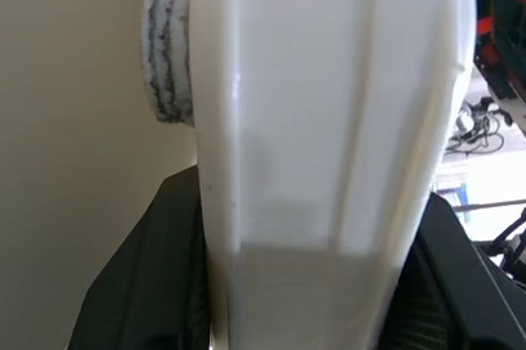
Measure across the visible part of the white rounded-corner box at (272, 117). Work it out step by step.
Physical span: about 3.6 cm
Opposite edges: (161, 117), (454, 117)
Span in pixels = 454 - 161 = 293 px
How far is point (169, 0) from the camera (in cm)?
6.4
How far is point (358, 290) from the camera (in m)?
0.07
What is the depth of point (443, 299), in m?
0.06
